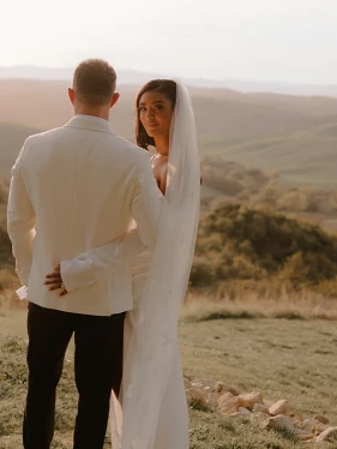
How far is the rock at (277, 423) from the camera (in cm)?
651.2
